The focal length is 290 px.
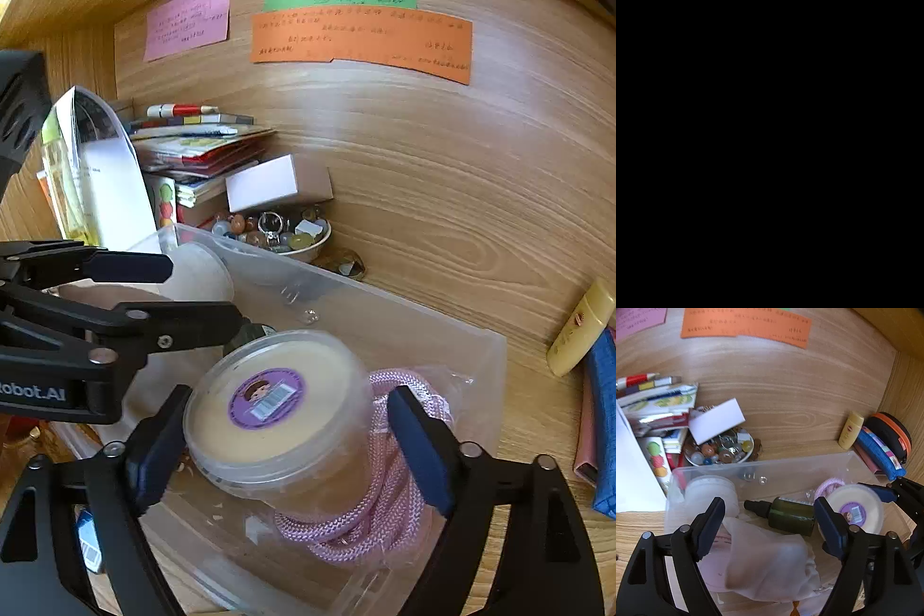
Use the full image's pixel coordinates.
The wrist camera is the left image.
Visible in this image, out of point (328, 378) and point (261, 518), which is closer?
point (328, 378)

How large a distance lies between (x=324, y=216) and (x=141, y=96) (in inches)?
12.79

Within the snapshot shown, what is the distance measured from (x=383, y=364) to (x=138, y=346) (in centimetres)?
15.6

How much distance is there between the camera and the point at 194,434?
8.7cm

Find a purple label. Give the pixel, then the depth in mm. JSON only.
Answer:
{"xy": [271, 412], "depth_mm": 90}

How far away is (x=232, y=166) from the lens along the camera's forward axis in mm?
237

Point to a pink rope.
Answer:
(391,512)

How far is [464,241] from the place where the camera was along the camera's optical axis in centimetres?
24.1

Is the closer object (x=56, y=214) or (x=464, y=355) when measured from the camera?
(x=464, y=355)

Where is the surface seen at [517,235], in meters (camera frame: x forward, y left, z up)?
(0.211, -0.192, 0.066)

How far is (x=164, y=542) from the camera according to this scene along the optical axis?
10.9 centimetres

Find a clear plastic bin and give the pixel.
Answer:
[391, 323]

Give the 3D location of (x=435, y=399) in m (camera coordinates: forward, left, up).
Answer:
(0.146, -0.071, -0.050)

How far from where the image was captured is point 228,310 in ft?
0.38

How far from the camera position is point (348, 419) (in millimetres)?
85

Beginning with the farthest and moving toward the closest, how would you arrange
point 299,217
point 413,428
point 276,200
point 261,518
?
point 299,217 > point 276,200 > point 261,518 > point 413,428

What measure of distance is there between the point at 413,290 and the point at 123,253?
0.26 metres

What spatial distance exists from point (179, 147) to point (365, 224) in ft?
0.62

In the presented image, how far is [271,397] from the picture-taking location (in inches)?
3.77

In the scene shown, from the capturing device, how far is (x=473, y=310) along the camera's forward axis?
271 millimetres
